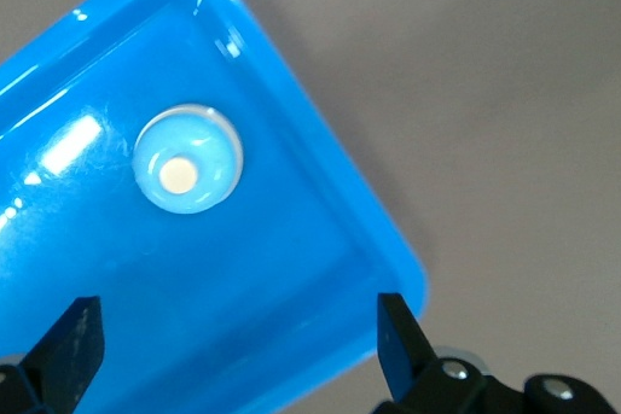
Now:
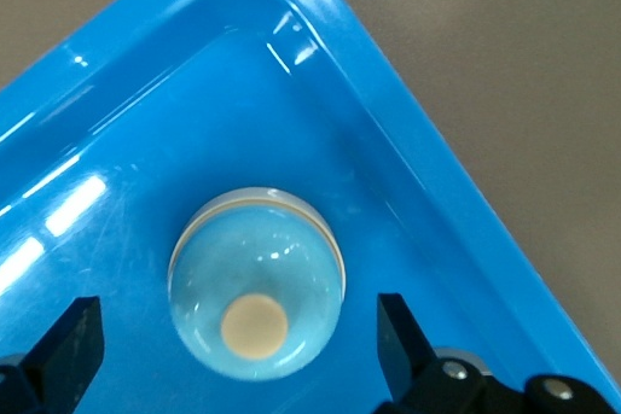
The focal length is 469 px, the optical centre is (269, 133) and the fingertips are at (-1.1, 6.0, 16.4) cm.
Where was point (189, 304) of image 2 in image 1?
[142, 162]
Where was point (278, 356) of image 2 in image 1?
[194, 195]
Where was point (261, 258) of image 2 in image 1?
[187, 140]
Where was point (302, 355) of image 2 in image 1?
[210, 197]
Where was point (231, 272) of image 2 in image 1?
[168, 146]
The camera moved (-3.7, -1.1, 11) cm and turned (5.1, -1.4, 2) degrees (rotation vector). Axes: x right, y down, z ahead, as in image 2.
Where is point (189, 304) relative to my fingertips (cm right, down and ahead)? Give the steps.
Same point in image 1: (142, 162)
Lens distortion: small
Without the rotation = (142, 162) rotated by (-5.1, 1.4, -2) degrees = (155, 208)
Shift in y = 208 - 304 = -96 px
Pixels from centre = 208 - 133 = 75 px
Depth = (focal length · move down - pixels from centre · move ahead) / shift = (469 · (-1.1) - 75 · 11) / (-96) = (-515.9 - 825) / (-96) = -1340.9 / (-96) = 14.0 cm
Right of the camera = (x - centre x) · depth / focal length = (189 - 269) · 14.0 / 469 = -2.4 cm
Down from the camera = (y - centre y) · depth / focal length = (304 - 133) · 14.0 / 469 = 5.1 cm
From the fingertips = (right, down, depth) - fingertips = (-2.4, 5.1, 14.0) - (-1.1, 6.0, 16.4) = (-1.3, -0.9, -2.4) cm
Between the fingers? maybe
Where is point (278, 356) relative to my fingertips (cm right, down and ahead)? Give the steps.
Same point in image 1: (194, 195)
Lens distortion: small
Without the rotation = (194, 195) rotated by (-5.1, 1.4, -2) degrees = (208, 240)
Shift in y = 240 - 356 = -116 px
Pixels from centre = 240 - 133 = 107 px
Depth = (focal length · move down - pixels from centre · move ahead) / shift = (469 · (-1.1) - 107 · 11) / (-116) = (-515.9 - 1177) / (-116) = -1692.9 / (-116) = 14.6 cm
Right of the camera = (x - centre x) · depth / focal length = (278 - 269) · 14.6 / 469 = 0.3 cm
Down from the camera = (y - centre y) · depth / focal length = (356 - 133) · 14.6 / 469 = 6.9 cm
From the fingertips = (right, down, depth) - fingertips = (0.3, 6.9, 14.6) - (-1.1, 6.0, 16.4) = (1.4, 0.9, -1.8) cm
Between the fingers? yes
